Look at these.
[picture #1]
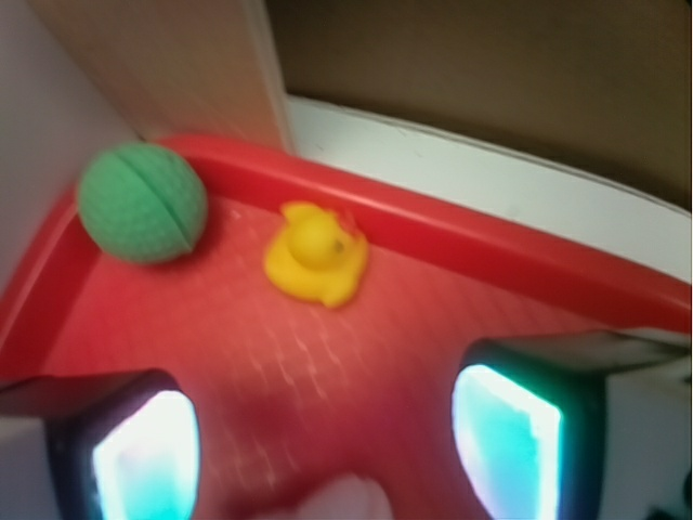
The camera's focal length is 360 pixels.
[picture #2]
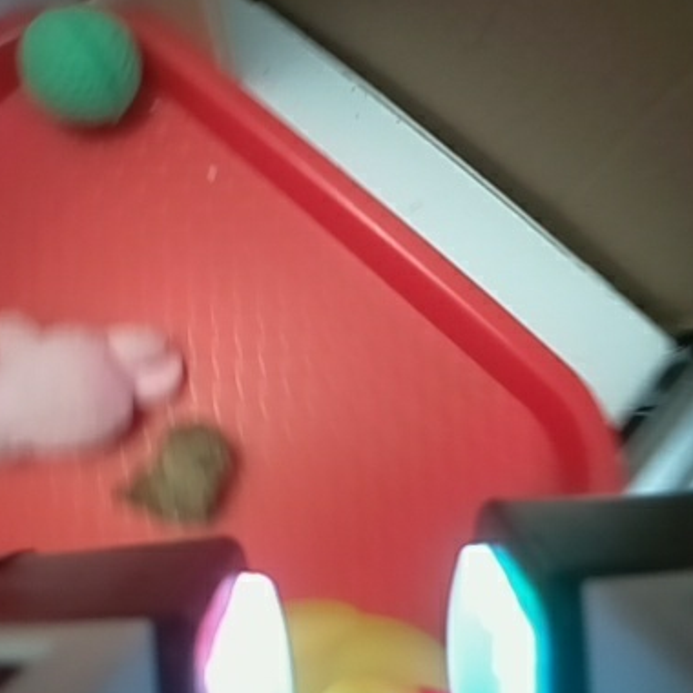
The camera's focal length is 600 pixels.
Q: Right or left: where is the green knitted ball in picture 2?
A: left
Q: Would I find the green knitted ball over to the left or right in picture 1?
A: left
